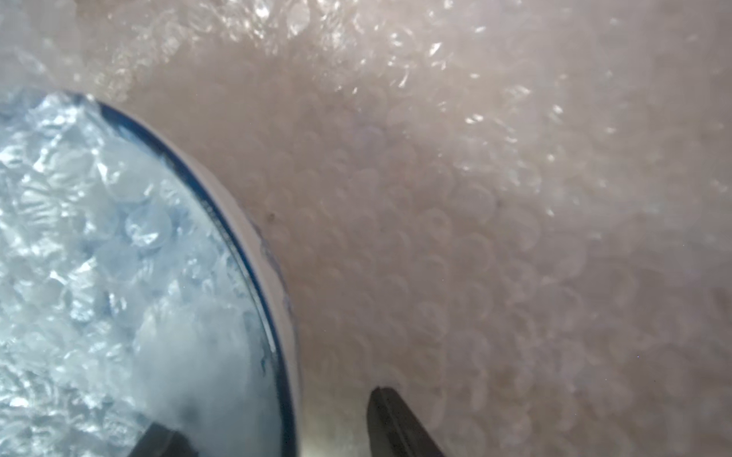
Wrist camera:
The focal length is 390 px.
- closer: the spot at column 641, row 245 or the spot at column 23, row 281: the spot at column 23, row 281
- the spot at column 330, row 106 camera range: 4.6 inches
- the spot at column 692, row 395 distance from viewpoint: 4.0 inches
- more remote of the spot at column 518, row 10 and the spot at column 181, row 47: the spot at column 181, row 47
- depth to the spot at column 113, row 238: 3.0 inches
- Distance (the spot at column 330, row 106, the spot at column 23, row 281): 3.7 inches
